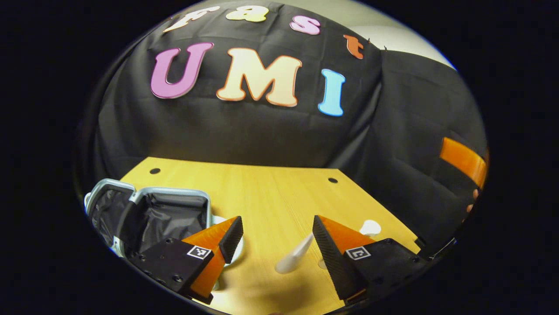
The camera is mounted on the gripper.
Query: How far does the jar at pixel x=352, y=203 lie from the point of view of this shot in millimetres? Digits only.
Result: Not visible
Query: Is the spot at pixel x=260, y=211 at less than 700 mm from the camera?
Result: Yes
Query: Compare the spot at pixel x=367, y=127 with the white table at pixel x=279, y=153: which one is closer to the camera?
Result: Not in the image
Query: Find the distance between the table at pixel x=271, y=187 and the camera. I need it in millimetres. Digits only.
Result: 506
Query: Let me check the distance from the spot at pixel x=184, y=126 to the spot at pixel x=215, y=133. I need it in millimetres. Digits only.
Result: 151
